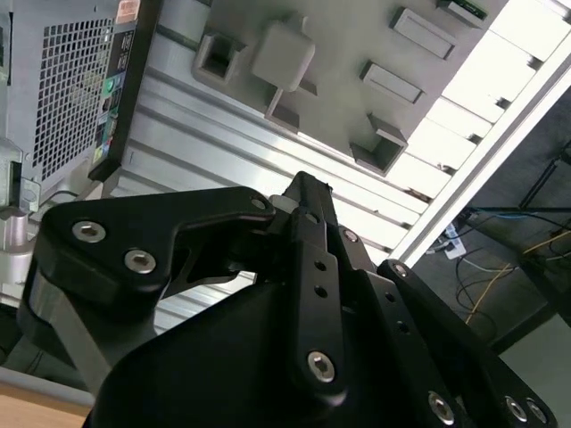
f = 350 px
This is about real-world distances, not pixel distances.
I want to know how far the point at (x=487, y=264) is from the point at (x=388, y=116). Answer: approx 54.0 inches
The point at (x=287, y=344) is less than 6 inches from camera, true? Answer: Yes.
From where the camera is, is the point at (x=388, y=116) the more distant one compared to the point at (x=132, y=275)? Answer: Yes.
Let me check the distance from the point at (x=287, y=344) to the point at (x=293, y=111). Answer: Just about 11.7 inches.
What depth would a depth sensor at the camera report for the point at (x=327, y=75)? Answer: About 12.6 inches from the camera.
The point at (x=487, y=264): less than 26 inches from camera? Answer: No.
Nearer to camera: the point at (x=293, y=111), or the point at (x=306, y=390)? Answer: It's the point at (x=306, y=390).
